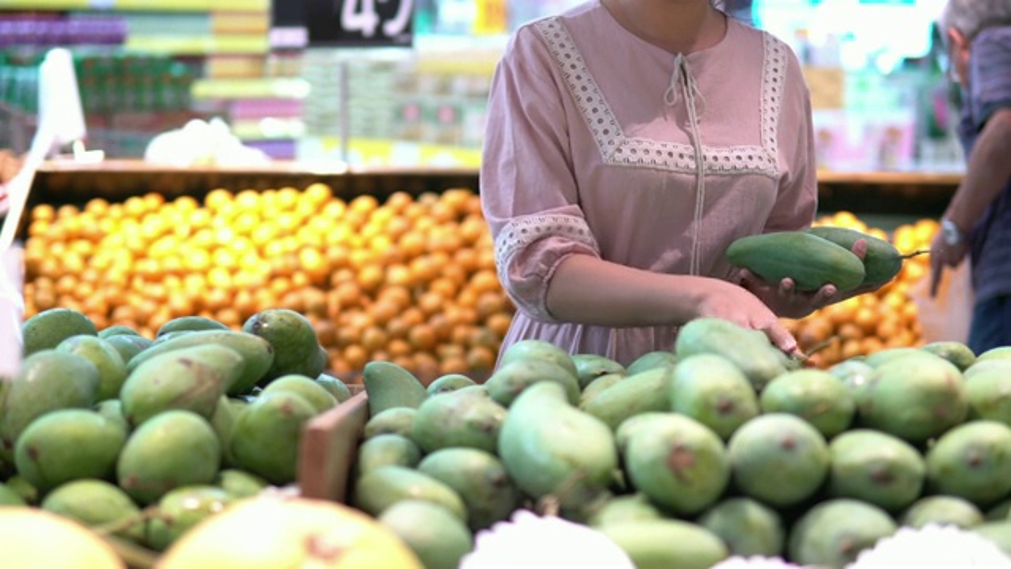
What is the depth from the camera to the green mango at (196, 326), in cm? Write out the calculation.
Edges: (155, 336), (228, 328)
Real size across the line of sight: about 9.9 cm
Size in pixels = sqrt((228 - 155)^2 + (336 - 328)^2) = 73 px
Focal length: about 1320 px
Distance = focal length * real size / size in pixels = 1320 * 9.9 / 73 = 179.0 cm
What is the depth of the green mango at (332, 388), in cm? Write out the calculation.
Edges: (321, 373), (348, 399)
Real size across the line of sight: about 4.7 cm
Size in pixels = sqrt((348 - 321)^2 + (399 - 373)^2) = 37 px
Distance = focal length * real size / size in pixels = 1320 * 4.7 / 37 = 167.7 cm
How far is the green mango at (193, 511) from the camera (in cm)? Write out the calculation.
Edges: (148, 542), (224, 490)
Real size across the line of sight: about 8.4 cm
Size in pixels = sqrt((224 - 148)^2 + (542 - 490)^2) = 92 px
Distance = focal length * real size / size in pixels = 1320 * 8.4 / 92 = 120.5 cm
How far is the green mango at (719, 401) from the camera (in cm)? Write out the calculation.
Edges: (673, 368), (757, 414)
Real size across the line of sight: about 9.2 cm
Size in pixels = sqrt((757 - 673)^2 + (414 - 368)^2) = 96 px
Distance = focal length * real size / size in pixels = 1320 * 9.2 / 96 = 126.5 cm
